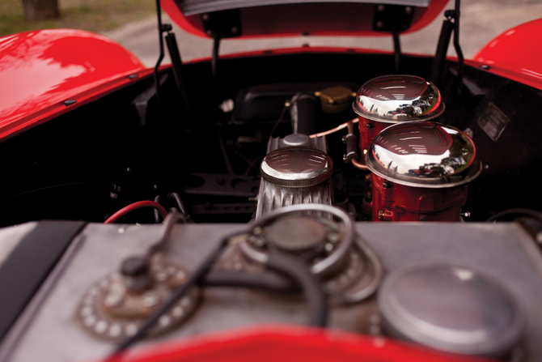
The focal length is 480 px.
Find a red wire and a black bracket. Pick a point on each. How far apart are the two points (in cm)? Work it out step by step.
Red wire: at (135, 207), depth: about 58.5 cm
Black bracket: at (392, 18), depth: about 93.2 cm
Gap across the image: about 52.7 cm
Depth gap = 93.2 - 58.5 = 34.7 cm
Distance = sqrt(gap across the image^2 + depth gap^2) = sqrt(52.7^2 + 34.7^2) = 63.1 cm
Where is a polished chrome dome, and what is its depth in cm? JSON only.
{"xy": [423, 155], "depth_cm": 54.3}
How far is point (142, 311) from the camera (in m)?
0.373
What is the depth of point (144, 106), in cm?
81.5
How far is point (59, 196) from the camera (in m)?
0.686
